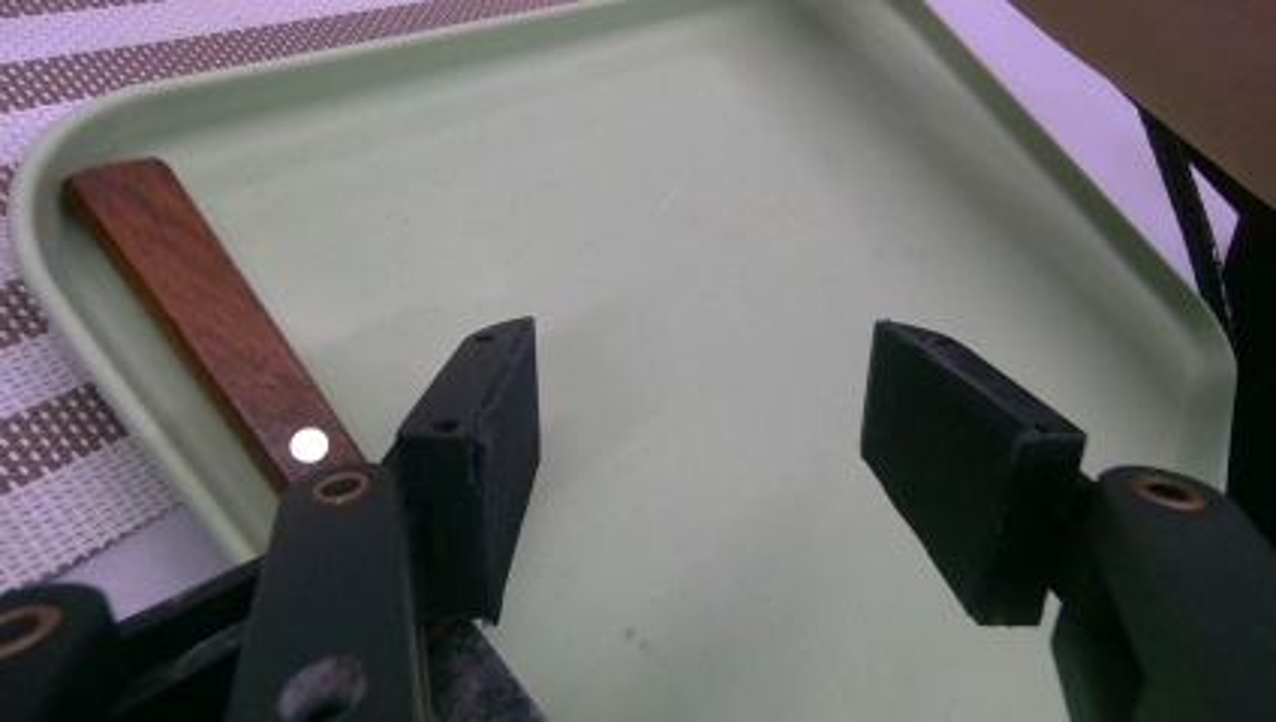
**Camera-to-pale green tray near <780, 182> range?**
Somewhere near 22.1 cm.

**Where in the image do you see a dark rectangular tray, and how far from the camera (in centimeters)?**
This image doesn't seem to have a dark rectangular tray in it.

